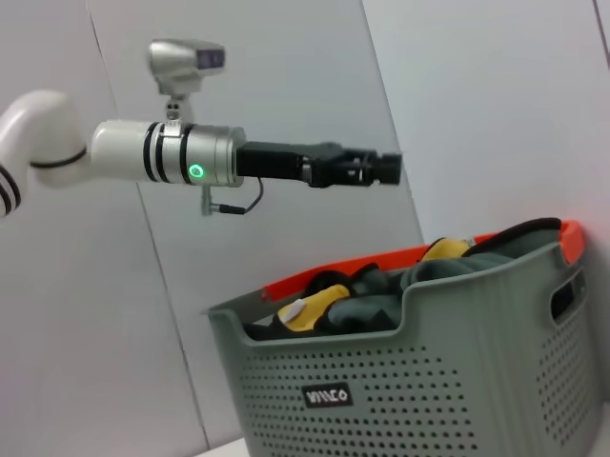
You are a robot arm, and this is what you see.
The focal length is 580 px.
[request] What's the distance between the towel at <315, 307> and the box at <419, 381>, in mm? Leave out the unit.
[reply] 171
[request] dist the point at <454, 338> to the point at <235, 401>, in mm? Leave out the unit.
[reply] 278
[request] Where along the depth axis is the towel at <315, 307>, counting from the camera, in mm? Leave out the unit.
[reply] 609
[request] Need the farther of the box at <419, 381> and the point at <235, 401> from the camera.
[reply] point at <235, 401>
